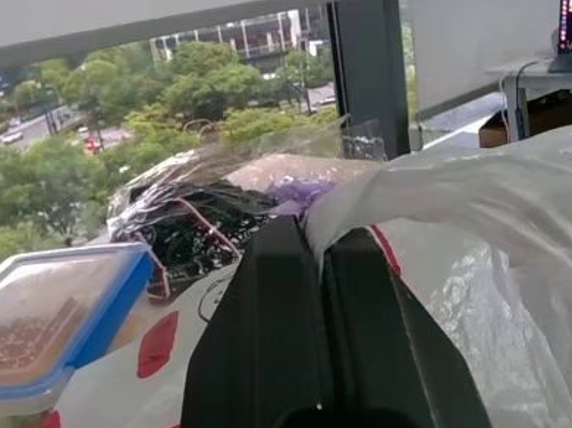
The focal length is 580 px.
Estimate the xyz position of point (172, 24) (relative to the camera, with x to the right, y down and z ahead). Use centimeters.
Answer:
(-15.8, -26.5, 79.9)

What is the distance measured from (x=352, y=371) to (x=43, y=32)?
0.73m

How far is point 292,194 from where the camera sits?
59.7 centimetres

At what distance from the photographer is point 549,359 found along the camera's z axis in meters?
0.10

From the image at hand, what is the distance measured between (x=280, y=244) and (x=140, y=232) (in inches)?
17.09

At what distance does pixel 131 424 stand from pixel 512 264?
87 mm

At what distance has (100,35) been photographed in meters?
0.73

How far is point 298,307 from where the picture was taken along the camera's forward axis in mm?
72

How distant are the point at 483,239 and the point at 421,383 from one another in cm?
5.1

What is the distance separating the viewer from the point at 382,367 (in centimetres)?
6.5

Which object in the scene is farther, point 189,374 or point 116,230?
point 116,230

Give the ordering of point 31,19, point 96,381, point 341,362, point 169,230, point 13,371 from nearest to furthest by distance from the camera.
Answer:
point 341,362 < point 96,381 < point 13,371 < point 169,230 < point 31,19

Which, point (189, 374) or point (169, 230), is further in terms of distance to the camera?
point (169, 230)

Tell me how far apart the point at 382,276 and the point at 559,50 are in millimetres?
1245

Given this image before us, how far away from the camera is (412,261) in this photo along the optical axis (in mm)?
105

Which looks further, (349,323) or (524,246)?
(524,246)

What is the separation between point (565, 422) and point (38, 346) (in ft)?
1.06

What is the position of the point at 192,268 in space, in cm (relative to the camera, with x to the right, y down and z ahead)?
(-7.8, 4.6, 48.8)

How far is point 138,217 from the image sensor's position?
525 millimetres

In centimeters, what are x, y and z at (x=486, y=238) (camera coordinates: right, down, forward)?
(3.6, 0.4, 10.8)

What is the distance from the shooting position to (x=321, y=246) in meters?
0.09

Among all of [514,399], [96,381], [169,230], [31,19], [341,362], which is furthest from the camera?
[31,19]

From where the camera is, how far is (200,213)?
1.702ft
